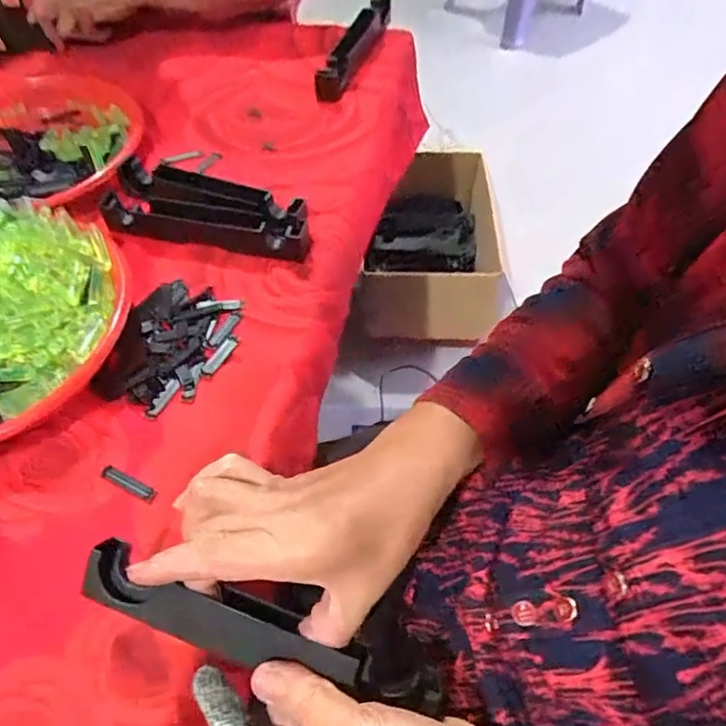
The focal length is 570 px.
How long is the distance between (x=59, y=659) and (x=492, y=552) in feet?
0.86

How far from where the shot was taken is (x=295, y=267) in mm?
514

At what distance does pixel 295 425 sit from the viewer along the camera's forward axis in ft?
1.42

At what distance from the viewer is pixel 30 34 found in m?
0.76

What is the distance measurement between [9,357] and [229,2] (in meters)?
0.56

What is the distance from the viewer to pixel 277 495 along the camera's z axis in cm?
28.8

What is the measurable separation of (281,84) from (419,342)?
1.620 feet

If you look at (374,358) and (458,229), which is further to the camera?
(458,229)

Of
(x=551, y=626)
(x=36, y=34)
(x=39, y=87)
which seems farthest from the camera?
(x=36, y=34)

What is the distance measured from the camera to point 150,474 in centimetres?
38.2

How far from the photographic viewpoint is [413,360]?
107.7cm

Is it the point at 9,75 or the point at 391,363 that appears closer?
the point at 9,75

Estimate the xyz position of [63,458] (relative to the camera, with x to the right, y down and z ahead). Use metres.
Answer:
(-0.215, 0.068, 0.381)

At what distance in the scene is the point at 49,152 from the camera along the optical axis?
0.58 meters

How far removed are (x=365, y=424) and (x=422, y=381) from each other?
0.21 metres

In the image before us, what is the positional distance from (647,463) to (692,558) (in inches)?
1.65

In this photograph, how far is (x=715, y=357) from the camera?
0.771 ft

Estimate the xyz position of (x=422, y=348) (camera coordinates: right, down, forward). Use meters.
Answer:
(0.103, -0.021, 1.071)

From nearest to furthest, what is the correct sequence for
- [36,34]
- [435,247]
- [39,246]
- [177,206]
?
[39,246] → [177,206] → [36,34] → [435,247]

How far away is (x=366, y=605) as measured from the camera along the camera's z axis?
27.9cm

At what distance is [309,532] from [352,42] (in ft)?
2.19

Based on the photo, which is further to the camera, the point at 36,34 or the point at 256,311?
the point at 36,34

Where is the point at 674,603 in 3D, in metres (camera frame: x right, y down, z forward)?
(0.118, 0.093, 0.224)
